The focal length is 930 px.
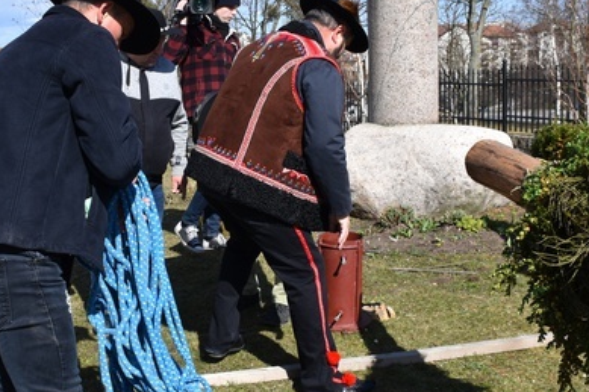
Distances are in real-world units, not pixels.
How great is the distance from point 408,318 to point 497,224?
296cm

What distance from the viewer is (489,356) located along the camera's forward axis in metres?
5.41

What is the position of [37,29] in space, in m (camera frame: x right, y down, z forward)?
(-0.87, -0.57, 3.11)

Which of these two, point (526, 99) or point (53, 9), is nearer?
point (53, 9)

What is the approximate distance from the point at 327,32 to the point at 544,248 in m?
2.31

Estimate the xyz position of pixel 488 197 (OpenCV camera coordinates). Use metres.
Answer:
(1.87, 0.02, 9.21)

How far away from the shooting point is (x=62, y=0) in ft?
10.8

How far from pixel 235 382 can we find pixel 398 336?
4.10ft

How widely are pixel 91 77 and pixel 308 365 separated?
2.34 meters

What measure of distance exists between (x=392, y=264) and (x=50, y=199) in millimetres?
5090

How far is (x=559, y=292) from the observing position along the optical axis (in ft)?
9.80

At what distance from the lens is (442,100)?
1859 cm

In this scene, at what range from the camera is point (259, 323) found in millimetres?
6288

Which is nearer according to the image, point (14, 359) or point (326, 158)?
point (14, 359)

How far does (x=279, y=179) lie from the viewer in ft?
15.9

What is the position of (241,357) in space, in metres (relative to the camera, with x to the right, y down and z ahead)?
(-0.32, 0.98, 5.61)

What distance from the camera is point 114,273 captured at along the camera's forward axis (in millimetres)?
3657

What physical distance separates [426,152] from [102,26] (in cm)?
614

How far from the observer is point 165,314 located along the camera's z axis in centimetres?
374

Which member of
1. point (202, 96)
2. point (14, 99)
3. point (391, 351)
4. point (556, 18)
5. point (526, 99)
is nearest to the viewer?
point (14, 99)

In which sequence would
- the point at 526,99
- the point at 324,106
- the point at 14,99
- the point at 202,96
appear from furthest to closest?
the point at 526,99
the point at 202,96
the point at 324,106
the point at 14,99

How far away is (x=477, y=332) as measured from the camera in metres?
5.92

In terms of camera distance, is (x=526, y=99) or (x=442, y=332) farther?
(x=526, y=99)
